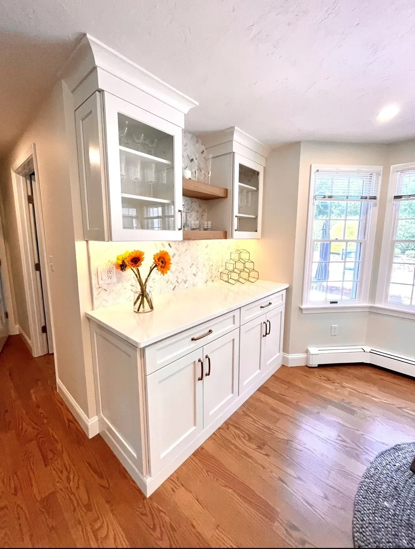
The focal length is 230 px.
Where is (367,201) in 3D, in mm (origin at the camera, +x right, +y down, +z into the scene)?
(1638, -745, 2385)

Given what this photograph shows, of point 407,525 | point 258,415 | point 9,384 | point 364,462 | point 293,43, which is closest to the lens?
point 407,525

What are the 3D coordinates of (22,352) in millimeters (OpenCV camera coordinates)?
(-2205, 930, 2785)

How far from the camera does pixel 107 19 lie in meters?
0.97

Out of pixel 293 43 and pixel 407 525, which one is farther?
pixel 293 43

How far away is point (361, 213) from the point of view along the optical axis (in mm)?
2410

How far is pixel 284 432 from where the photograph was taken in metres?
1.66

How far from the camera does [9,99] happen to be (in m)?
1.53

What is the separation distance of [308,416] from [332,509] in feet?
2.23

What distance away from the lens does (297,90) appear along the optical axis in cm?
146

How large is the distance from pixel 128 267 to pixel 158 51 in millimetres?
1181

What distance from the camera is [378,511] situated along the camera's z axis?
3.58ft

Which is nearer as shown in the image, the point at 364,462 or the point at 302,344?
the point at 364,462

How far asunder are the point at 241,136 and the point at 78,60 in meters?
1.31

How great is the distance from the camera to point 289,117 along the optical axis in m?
1.80

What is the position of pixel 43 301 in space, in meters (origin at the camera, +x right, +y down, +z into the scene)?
(-1.85, 0.30, 2.63)

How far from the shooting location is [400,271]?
7.85 feet

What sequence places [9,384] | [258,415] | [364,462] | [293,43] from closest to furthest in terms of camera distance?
1. [293,43]
2. [364,462]
3. [258,415]
4. [9,384]

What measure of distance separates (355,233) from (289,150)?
1091 mm

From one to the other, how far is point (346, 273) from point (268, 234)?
0.93 metres

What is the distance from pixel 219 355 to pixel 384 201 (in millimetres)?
2289

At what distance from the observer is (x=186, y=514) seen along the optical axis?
1.13 metres
